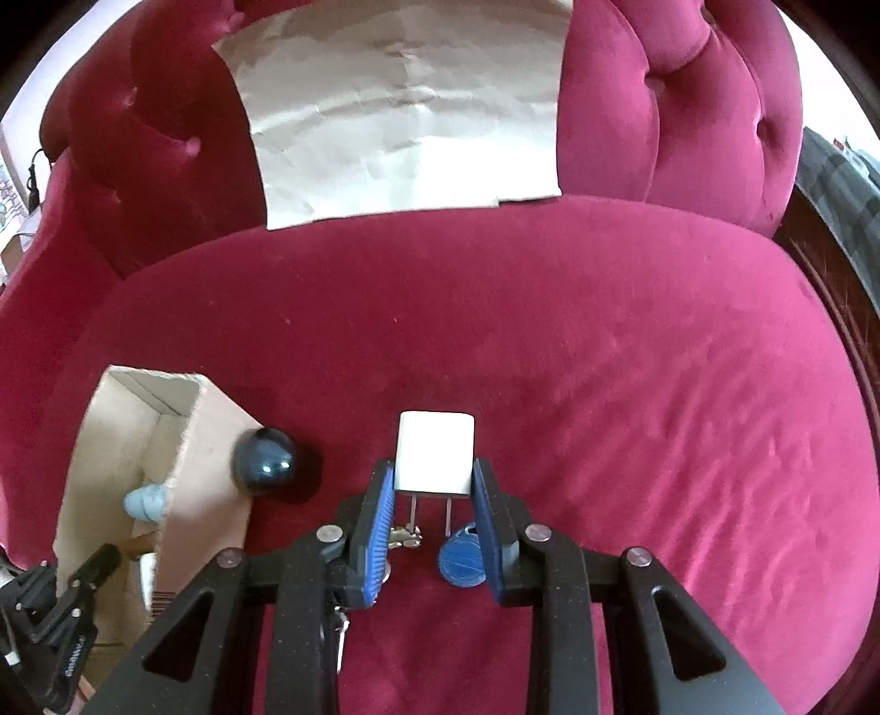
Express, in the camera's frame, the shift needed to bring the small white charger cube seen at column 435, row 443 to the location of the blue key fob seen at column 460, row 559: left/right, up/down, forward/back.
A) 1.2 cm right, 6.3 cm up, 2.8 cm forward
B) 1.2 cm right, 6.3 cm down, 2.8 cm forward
B

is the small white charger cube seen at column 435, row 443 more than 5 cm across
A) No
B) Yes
A

